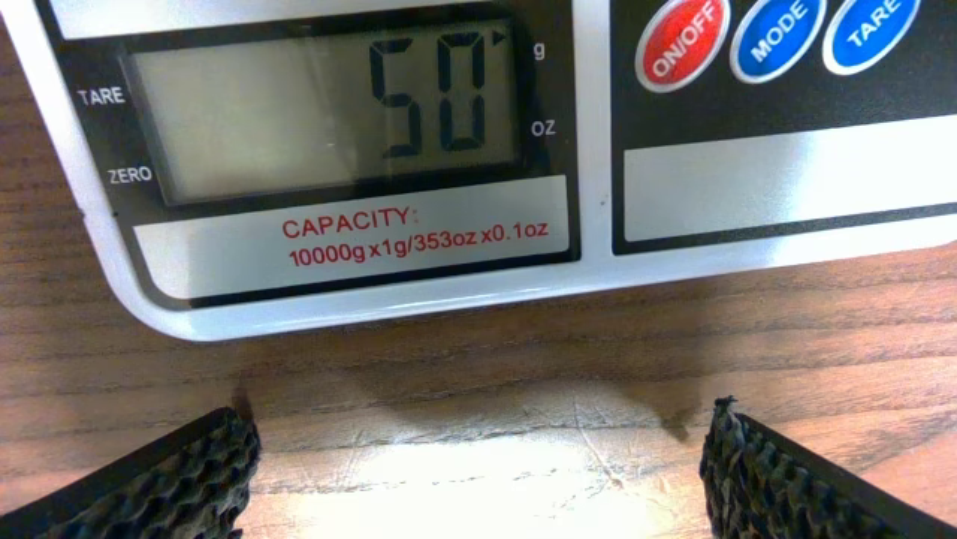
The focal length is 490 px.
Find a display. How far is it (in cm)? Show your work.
Pixel: (284, 114)
Edges: (154, 128), (515, 94)
Size in pixels = √((515 − 154)² + (128 − 94)²) = 363 px
Real size ≈ 5.1 cm
Distance from the camera = focal length × real size ÷ size in pixels = 490 × 5.1 ÷ 363 = 6.9 cm
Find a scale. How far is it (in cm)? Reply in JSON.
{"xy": [350, 162], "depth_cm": 7.1}
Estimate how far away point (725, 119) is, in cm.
7.5
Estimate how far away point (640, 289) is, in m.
0.10
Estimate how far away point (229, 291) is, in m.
0.07
